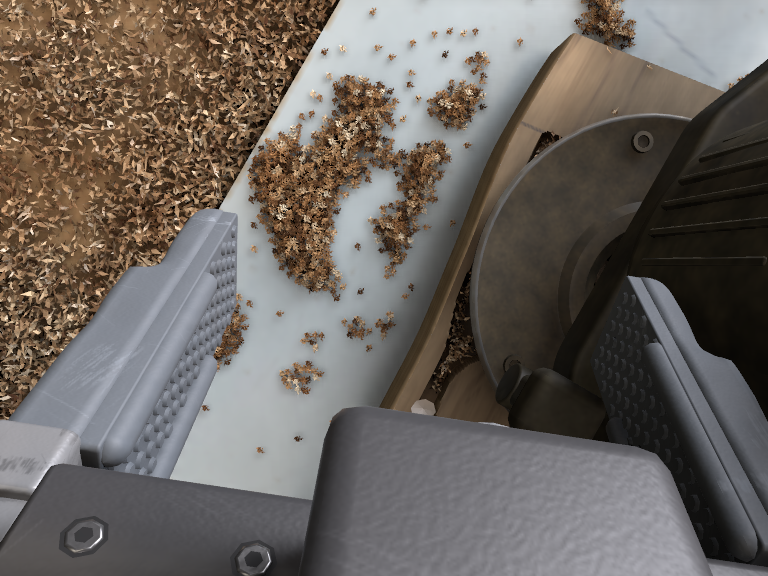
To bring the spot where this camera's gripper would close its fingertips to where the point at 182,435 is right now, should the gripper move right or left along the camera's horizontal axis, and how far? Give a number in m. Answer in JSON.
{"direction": "left", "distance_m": 0.049}

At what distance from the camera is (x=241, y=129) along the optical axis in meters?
0.305

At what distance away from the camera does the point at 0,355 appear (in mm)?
310

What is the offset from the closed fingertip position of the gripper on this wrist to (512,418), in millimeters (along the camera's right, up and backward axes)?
(25, -35, -11)

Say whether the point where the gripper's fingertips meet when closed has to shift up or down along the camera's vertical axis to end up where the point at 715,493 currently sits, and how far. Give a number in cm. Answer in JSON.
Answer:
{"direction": "down", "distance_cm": 3.2}

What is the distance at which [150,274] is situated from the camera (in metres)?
0.121

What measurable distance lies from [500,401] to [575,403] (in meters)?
0.050

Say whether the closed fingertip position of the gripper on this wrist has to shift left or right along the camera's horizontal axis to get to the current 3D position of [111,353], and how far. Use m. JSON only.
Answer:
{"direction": "left", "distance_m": 0.054}

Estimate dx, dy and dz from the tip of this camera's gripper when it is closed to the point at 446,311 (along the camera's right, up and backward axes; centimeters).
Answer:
(1.9, -1.0, -13.0)

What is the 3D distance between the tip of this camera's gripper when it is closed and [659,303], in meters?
0.055

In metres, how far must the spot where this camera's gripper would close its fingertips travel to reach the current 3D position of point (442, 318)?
0.131

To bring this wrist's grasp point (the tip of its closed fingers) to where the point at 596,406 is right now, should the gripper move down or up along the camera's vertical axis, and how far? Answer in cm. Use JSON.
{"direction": "down", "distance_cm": 3.1}

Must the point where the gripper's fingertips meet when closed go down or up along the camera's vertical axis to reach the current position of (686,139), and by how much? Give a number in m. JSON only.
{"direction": "up", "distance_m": 0.053}

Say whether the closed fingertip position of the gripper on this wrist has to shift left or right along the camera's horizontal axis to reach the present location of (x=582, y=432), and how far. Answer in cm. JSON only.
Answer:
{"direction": "right", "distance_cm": 4.3}

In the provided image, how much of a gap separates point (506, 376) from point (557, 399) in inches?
2.20

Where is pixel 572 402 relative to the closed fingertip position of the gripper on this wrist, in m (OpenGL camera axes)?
(0.040, -0.030, -0.008)

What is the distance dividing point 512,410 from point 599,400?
0.92 inches

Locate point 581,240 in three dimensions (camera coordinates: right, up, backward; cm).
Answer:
(9.0, 2.2, -28.2)

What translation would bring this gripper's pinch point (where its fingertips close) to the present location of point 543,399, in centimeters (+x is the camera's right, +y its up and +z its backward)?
(3.2, -2.9, -0.7)

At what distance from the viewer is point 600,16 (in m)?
0.313
